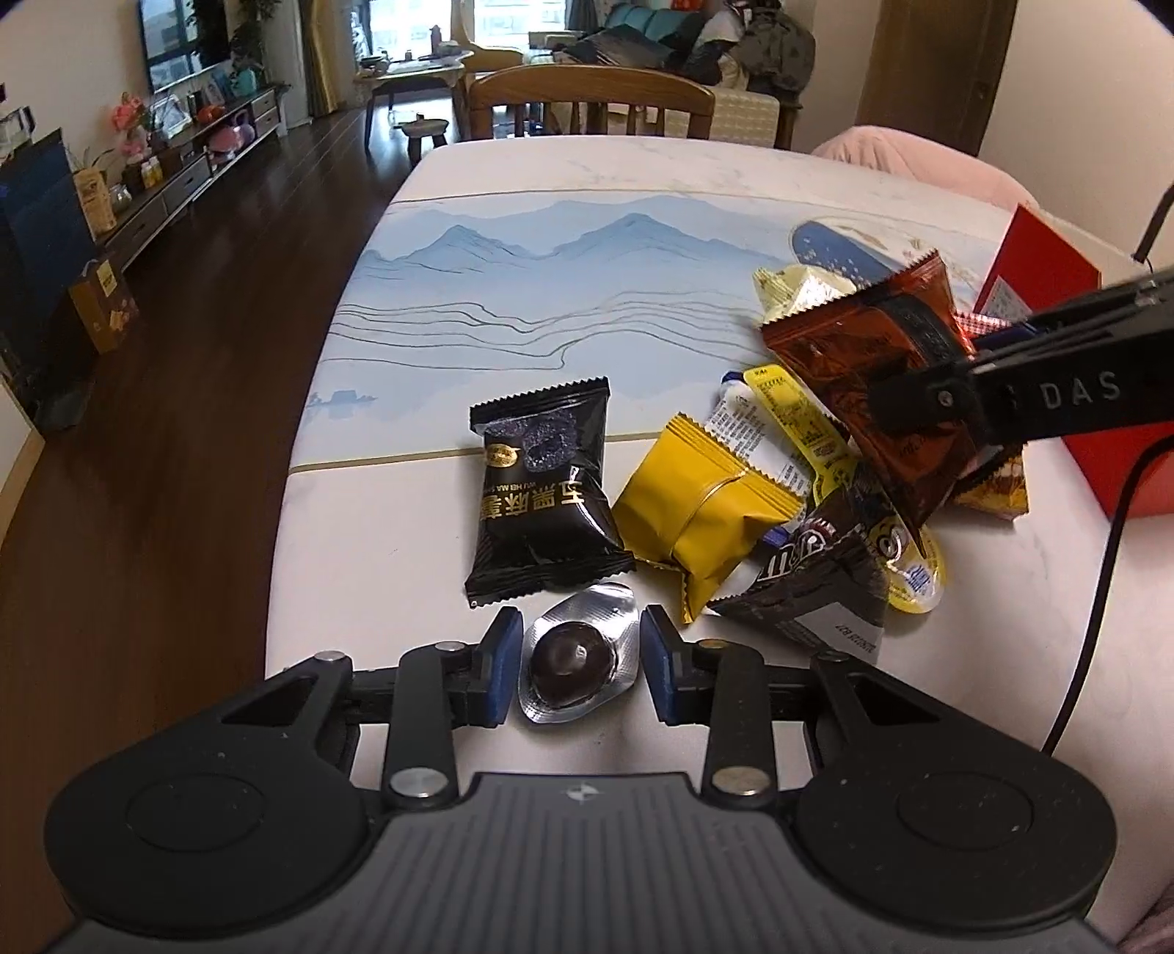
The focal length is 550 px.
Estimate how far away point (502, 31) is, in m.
3.369
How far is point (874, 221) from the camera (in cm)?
44.1
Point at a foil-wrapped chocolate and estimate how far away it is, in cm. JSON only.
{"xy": [580, 650], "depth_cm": 14.7}
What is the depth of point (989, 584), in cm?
19.2
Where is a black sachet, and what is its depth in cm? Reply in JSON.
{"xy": [548, 531], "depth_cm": 17.8}
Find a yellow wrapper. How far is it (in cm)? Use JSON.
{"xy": [695, 508], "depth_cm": 17.4}
